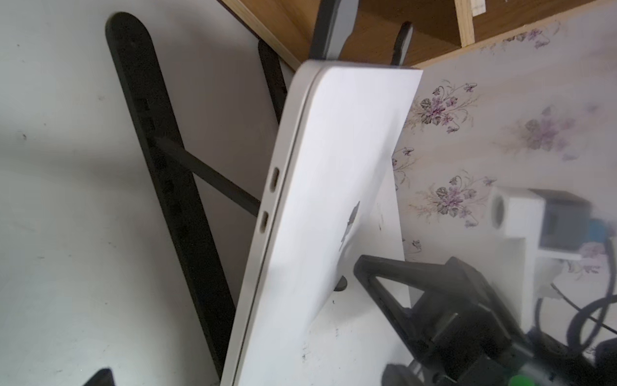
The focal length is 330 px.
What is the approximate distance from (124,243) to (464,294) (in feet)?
0.752

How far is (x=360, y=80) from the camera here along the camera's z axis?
131mm

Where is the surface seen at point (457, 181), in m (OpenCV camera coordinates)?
(0.340, -0.025, 0.842)

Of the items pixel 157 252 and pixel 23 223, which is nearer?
pixel 23 223

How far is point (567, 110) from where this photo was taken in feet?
2.535

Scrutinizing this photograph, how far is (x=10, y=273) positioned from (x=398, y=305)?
0.862ft

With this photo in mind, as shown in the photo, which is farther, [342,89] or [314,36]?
[314,36]

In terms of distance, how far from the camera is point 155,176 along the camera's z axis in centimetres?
18.2

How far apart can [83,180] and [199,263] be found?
0.273 feet

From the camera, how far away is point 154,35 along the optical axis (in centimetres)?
20.0

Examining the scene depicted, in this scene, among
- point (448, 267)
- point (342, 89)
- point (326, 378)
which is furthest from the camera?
point (326, 378)

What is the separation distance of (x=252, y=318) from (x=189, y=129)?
0.462ft

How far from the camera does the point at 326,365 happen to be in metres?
0.352

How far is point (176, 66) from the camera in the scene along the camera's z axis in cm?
21.4

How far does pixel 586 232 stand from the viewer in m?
0.235

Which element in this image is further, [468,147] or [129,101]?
[468,147]

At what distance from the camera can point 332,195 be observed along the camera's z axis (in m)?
0.164

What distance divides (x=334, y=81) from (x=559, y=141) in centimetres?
83.5

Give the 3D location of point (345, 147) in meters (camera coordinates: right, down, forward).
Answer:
(0.015, -0.019, 0.150)

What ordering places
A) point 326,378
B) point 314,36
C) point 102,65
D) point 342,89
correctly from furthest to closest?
point 326,378, point 102,65, point 314,36, point 342,89

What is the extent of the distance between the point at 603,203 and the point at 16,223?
91.5 centimetres

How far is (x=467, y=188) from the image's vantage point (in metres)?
0.833

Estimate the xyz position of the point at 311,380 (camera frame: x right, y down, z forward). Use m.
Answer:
(0.001, 0.168, 0.318)
